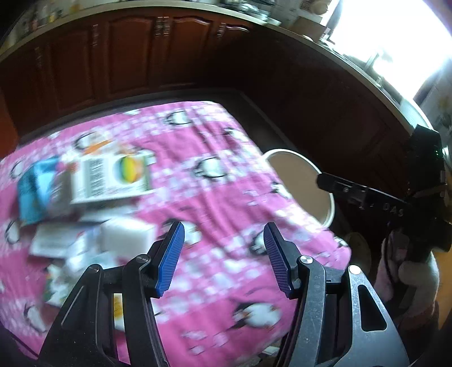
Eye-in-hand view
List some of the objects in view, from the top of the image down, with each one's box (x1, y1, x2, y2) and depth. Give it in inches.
1. pink penguin tablecloth: [0, 101, 350, 367]; 6.3 in
2. round beige basin: [263, 149, 335, 227]; 22.1 in
3. white cardboard box: [71, 150, 155, 204]; 6.1 in

